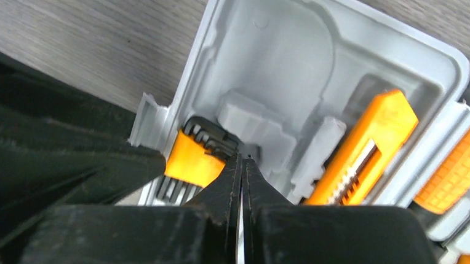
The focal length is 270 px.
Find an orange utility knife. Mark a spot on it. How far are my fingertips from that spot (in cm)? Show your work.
Where the fingertips would meet: at (241, 163), depth ≈ 14.9 cm
Orange utility knife: at (387, 123), depth ≈ 12.3 cm
Forward = object depth - fingertip depth = 12.3 - 14.9 = -2.6 cm
Right of the fingertips ≈ 6.8 cm
Down from the fingertips ≈ -2.2 cm
Distance = sqrt(forward^2 + right^2 + down^2) = sqrt((-2.6)^2 + 6.8^2 + (-2.2)^2) = 7.6 cm
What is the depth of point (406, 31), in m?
0.11
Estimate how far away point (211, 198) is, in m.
0.09
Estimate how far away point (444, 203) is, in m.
0.13
